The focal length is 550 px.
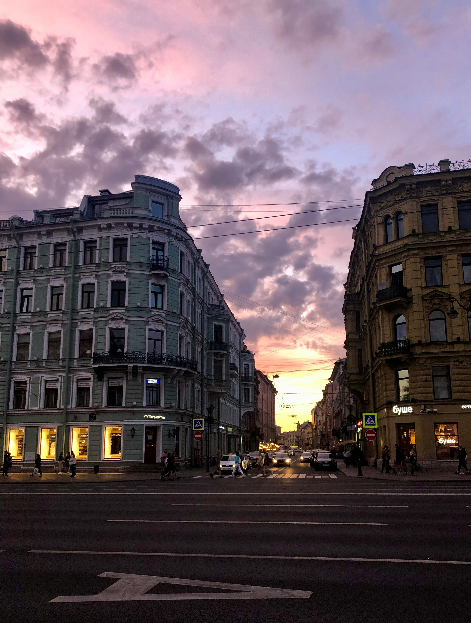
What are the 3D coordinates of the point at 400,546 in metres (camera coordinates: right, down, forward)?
(2.90, 4.15, 9.70)

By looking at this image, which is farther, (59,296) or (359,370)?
(359,370)

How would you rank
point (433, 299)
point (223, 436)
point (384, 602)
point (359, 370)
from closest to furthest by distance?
point (384, 602)
point (433, 299)
point (359, 370)
point (223, 436)

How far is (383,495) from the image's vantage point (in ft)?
63.3

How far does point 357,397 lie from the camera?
185 ft

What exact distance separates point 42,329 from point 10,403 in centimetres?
629

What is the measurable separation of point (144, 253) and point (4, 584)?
123 ft

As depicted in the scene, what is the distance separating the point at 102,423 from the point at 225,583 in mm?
35741

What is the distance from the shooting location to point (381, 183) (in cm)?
4128

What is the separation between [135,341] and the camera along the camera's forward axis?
42438 millimetres

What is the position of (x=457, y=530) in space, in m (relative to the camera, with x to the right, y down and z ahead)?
(4.58, 4.53, 11.38)

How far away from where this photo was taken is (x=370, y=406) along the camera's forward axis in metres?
47.2

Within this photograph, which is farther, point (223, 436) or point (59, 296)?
point (223, 436)

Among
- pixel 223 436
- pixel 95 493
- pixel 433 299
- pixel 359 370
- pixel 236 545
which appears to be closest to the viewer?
pixel 236 545

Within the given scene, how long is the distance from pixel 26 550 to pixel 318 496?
11.8m

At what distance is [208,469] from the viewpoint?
4275 cm

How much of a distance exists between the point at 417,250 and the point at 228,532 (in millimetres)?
30294

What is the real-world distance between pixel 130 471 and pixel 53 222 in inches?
827

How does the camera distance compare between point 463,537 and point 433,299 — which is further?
point 433,299

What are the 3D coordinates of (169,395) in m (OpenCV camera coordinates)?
(-5.21, 6.68, 43.69)

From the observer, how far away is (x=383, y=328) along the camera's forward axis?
39.4 meters

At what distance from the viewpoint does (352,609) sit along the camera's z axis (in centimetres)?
627

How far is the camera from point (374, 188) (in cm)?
4156
